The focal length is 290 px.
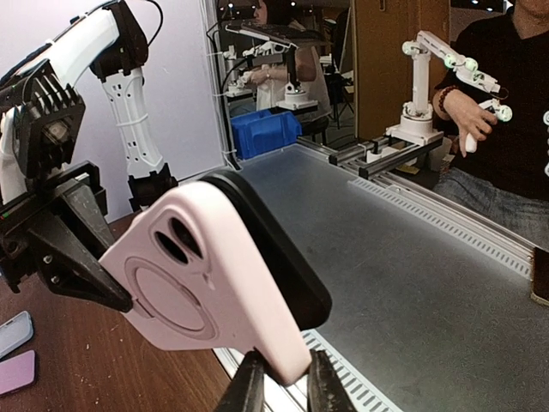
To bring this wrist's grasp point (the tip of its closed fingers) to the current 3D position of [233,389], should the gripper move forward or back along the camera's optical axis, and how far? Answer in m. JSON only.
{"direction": "back", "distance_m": 0.025}

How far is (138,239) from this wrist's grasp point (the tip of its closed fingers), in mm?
73

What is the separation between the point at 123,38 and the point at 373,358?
1.865 ft

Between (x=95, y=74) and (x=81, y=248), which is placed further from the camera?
(x=95, y=74)

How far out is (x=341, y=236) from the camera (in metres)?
0.528

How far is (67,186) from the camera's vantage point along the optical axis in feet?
0.514

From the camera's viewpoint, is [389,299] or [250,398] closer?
[250,398]

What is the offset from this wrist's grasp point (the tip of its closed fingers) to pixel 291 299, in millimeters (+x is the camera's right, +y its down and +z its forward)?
(2, -21, 12)

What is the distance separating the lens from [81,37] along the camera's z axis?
0.242 m

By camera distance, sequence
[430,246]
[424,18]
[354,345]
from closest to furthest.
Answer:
[354,345] → [430,246] → [424,18]

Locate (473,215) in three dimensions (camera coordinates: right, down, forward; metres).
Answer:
(0.417, 0.002, 0.535)

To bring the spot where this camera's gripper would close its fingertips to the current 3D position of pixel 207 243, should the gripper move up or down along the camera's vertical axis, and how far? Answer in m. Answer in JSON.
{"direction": "up", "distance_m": 0.045}

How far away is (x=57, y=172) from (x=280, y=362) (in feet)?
0.627

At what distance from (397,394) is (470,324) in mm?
155

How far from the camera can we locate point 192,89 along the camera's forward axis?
0.690 m

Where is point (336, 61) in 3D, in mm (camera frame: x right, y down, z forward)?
(696, -1966, 3309)

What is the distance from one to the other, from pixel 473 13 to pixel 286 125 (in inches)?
114.31

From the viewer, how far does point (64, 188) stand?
0.505 ft

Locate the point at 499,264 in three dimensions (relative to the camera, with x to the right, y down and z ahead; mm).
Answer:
(387, 89, 410)

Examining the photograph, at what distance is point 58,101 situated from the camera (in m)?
0.102

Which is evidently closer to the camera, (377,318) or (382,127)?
(377,318)

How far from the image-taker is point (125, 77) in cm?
38.2

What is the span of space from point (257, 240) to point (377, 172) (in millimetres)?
683

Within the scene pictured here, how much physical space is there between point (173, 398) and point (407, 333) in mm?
315

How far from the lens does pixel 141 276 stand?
12.2cm

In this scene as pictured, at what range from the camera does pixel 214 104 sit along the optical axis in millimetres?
741

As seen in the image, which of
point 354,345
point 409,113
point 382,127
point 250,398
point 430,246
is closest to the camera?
point 250,398
